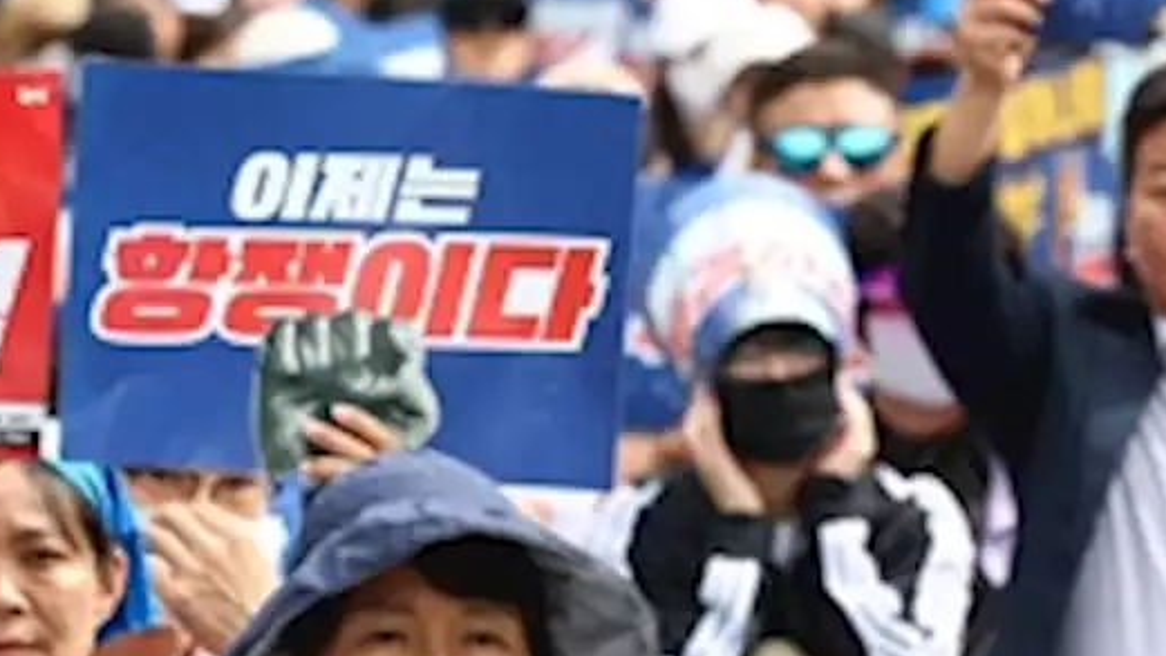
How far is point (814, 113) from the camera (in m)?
20.037
